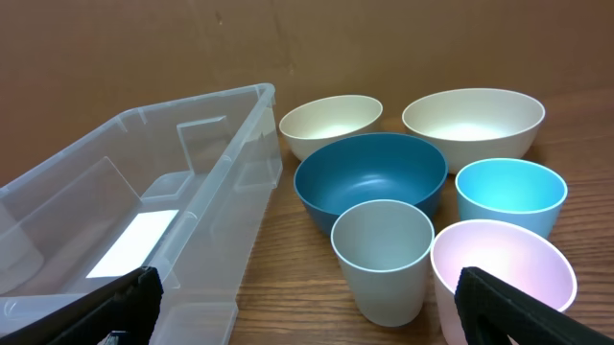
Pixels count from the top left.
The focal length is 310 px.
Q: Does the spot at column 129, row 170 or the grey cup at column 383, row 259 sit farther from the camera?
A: The spot at column 129, row 170
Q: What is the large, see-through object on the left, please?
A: It is a clear plastic storage bin.
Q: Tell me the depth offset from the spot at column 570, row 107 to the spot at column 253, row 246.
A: -0.115 meters
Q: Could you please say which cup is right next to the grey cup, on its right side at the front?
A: The pink cup.
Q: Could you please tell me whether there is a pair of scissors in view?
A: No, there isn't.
